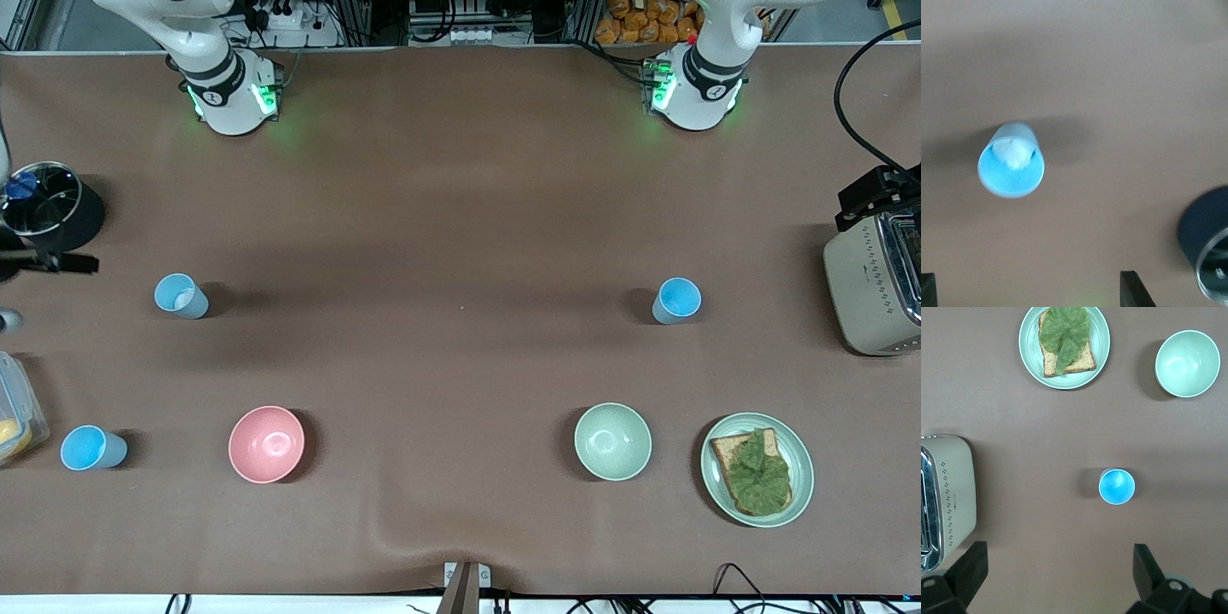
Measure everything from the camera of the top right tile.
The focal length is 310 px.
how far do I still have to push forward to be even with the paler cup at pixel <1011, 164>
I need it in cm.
Approx. 26.6 centimetres

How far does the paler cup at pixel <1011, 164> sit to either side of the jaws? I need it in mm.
Left 38 millimetres

